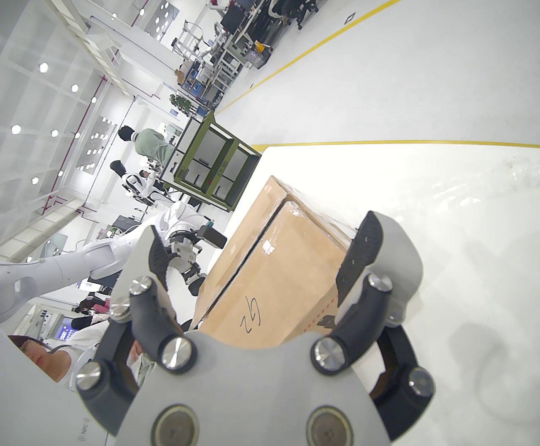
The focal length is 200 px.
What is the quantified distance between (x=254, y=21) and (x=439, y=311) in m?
4.42

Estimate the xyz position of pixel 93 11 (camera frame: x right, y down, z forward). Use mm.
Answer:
(-3580, -4345, 3793)

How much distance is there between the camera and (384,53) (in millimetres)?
1325

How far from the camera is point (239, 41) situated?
135.64 inches

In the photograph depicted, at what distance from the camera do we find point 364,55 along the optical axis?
1.49 m

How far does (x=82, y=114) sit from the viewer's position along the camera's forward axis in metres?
5.10

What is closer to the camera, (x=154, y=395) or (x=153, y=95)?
(x=154, y=395)

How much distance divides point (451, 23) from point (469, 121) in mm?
745

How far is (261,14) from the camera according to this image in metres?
3.10

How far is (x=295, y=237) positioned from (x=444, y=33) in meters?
1.63

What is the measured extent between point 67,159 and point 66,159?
29mm

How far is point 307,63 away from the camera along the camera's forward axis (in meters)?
2.28

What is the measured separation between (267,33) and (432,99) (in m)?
3.69

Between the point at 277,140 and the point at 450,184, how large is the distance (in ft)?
6.51

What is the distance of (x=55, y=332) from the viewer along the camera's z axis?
3738 mm

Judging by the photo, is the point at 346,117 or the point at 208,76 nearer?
the point at 346,117

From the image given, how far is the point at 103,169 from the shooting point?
16.808ft

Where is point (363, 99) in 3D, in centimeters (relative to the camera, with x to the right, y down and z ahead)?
(71.2, -78.4, 133.1)

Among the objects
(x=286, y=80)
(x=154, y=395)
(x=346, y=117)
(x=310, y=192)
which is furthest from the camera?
(x=286, y=80)

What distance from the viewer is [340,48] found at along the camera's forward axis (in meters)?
1.82

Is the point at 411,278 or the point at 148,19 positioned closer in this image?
the point at 411,278

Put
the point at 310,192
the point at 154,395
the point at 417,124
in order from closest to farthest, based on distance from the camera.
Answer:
the point at 154,395 → the point at 310,192 → the point at 417,124

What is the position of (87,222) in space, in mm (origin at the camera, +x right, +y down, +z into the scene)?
(-4495, 234, 5086)
